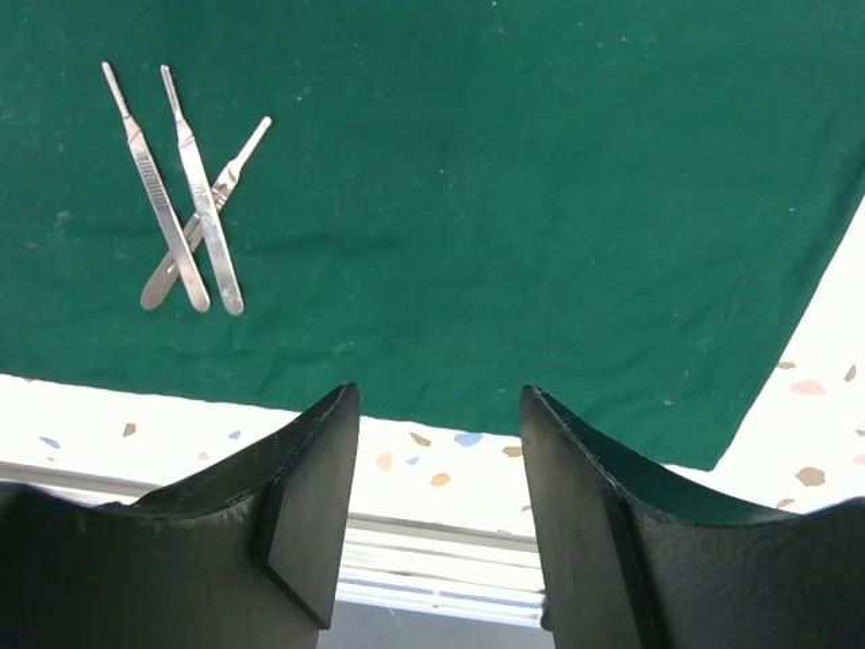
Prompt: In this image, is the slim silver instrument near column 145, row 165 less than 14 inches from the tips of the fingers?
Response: Yes.

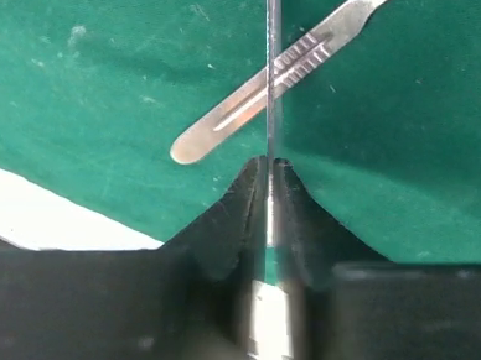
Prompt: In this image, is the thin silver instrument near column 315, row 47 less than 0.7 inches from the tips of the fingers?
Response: No.

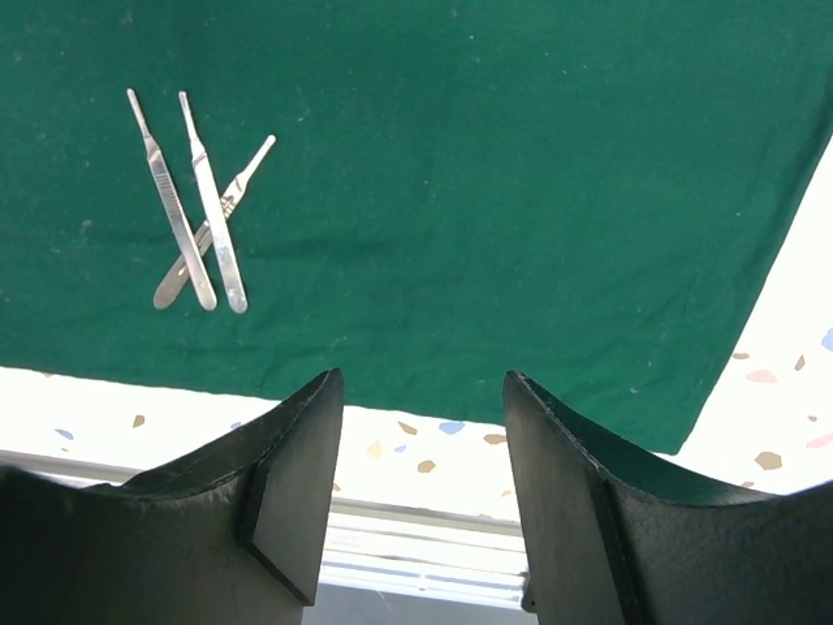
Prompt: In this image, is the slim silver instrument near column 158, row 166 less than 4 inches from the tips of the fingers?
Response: No.

